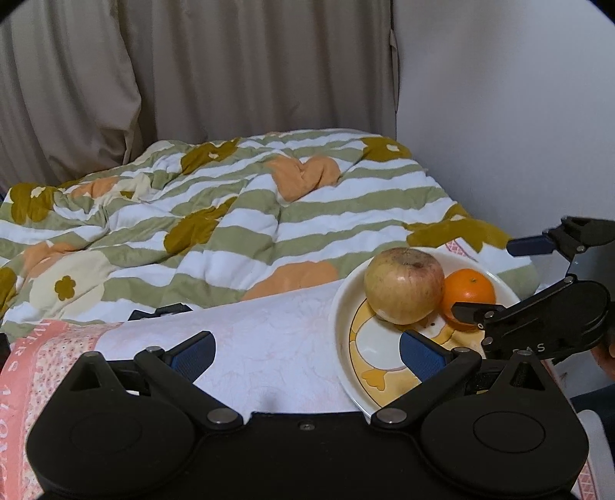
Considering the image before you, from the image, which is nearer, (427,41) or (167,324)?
(167,324)

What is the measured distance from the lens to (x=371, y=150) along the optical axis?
36.44 inches

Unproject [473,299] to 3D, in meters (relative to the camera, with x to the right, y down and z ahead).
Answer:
(0.150, 0.028, 0.229)

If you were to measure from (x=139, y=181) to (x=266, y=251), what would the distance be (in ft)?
2.024

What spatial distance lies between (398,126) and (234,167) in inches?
30.32

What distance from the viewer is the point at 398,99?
107.3 cm

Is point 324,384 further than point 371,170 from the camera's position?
No

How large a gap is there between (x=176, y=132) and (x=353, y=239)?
1.029 meters

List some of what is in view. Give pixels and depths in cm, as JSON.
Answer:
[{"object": "pale cloth", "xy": [268, 339], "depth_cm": 26.2}]

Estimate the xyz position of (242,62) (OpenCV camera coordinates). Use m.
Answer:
(-0.273, -0.863, 0.959)

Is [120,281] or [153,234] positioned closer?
[120,281]

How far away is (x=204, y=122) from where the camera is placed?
3.730 ft

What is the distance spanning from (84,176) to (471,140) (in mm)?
1548

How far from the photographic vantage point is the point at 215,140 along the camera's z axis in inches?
44.33

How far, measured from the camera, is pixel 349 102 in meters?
1.204

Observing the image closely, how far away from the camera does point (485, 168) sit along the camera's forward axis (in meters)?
0.727

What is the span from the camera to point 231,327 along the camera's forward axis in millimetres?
274

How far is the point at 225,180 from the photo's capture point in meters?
0.823
